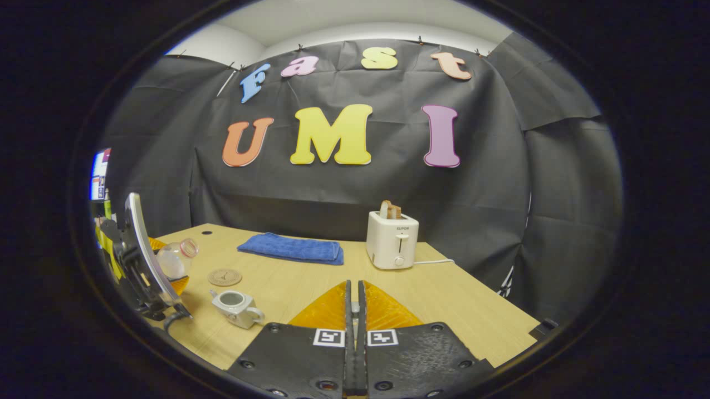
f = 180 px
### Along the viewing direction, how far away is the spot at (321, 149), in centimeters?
75 centimeters

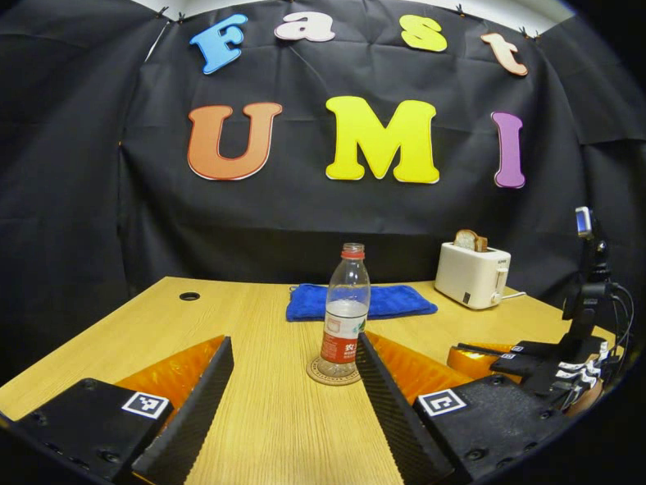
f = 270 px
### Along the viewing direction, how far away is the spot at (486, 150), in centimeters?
70 centimeters

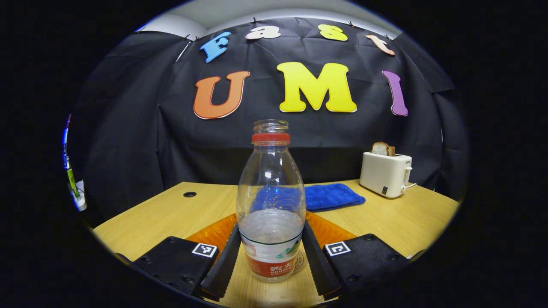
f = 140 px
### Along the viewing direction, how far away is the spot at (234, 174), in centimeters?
56 centimeters

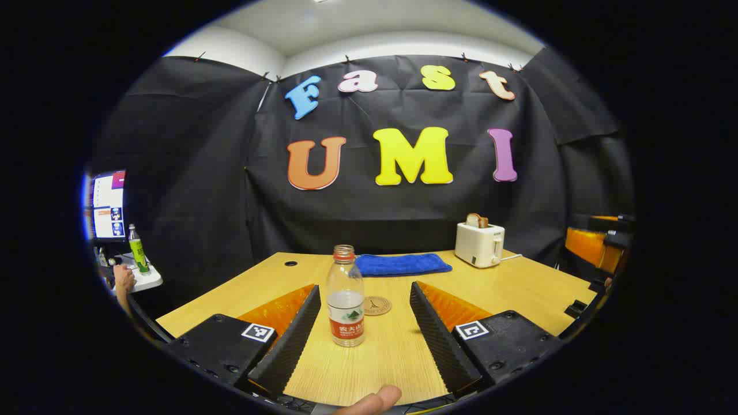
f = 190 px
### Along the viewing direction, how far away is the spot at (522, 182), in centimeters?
66 centimeters

